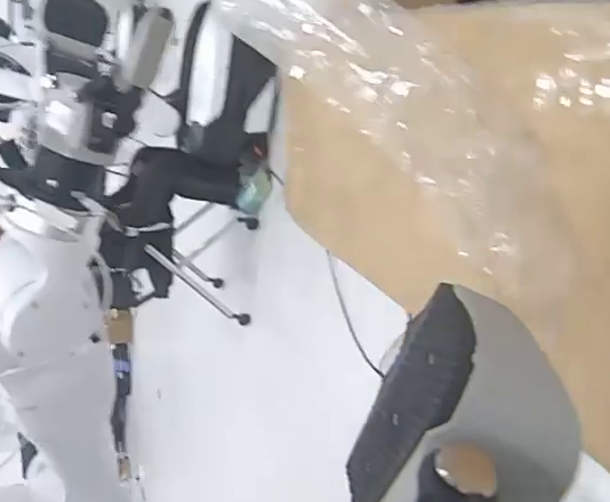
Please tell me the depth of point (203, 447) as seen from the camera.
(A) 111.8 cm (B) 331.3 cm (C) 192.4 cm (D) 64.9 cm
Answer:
B
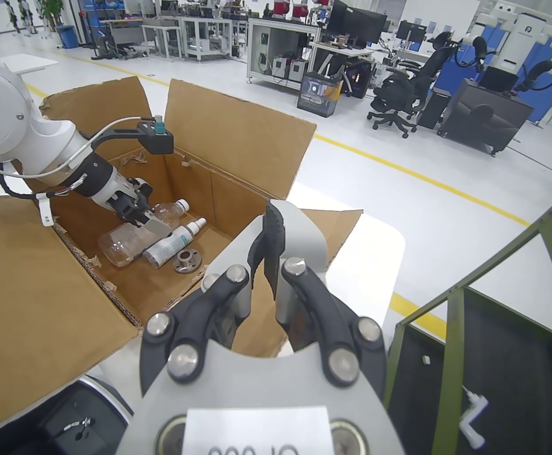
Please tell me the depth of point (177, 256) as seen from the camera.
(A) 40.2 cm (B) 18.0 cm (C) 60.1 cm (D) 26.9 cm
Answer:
A
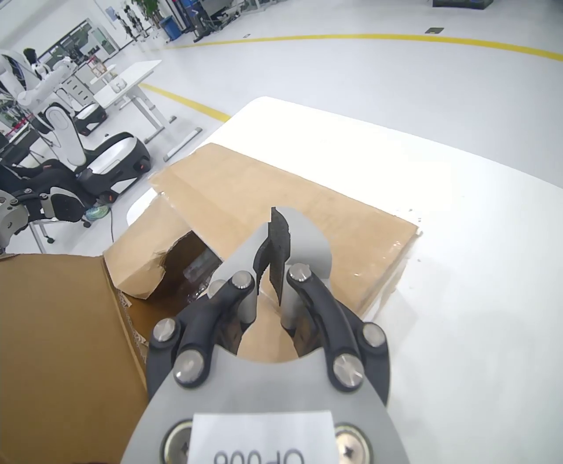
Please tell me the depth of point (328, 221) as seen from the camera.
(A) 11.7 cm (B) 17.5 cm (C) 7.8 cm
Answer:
B
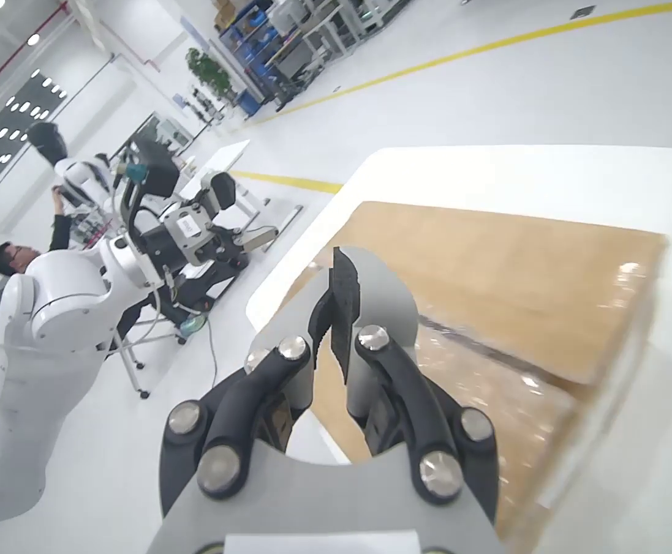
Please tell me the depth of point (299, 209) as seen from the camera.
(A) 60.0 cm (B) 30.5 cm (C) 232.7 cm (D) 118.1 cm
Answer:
C
